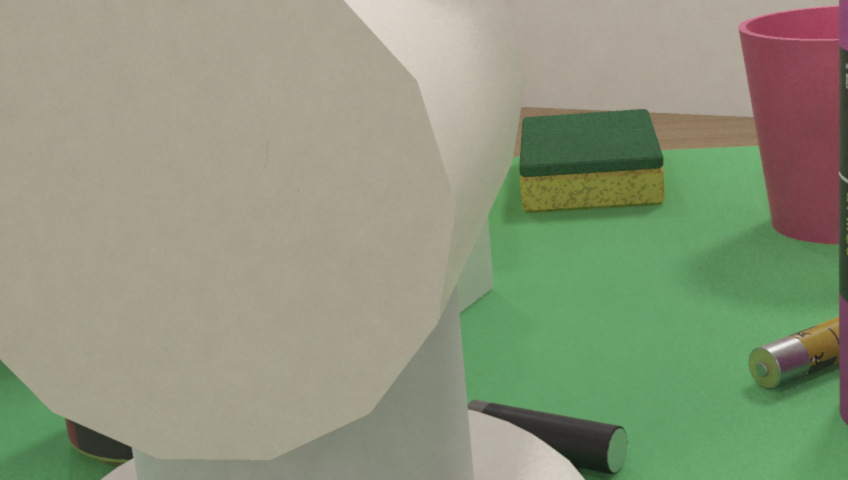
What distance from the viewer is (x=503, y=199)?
68.8 centimetres

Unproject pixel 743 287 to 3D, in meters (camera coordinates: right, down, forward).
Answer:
(0.125, 0.019, 0.540)

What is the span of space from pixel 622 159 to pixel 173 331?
0.420m

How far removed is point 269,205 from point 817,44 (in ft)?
1.173

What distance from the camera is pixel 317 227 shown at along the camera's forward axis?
0.802 feet

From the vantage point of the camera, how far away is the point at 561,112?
170.98 inches

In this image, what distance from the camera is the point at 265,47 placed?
23.6 centimetres

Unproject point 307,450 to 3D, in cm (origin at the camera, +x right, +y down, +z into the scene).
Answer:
(-2.4, 4.3, 28.0)

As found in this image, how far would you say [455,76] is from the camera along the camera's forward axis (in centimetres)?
26.2

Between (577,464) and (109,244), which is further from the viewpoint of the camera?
(577,464)

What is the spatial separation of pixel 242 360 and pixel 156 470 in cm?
5.3

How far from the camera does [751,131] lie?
3.894m

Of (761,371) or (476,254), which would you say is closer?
(761,371)

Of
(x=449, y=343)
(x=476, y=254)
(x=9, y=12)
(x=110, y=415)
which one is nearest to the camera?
(x=9, y=12)

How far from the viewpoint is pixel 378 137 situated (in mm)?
237

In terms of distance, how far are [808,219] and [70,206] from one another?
0.398 m

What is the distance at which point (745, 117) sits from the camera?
4.059 metres
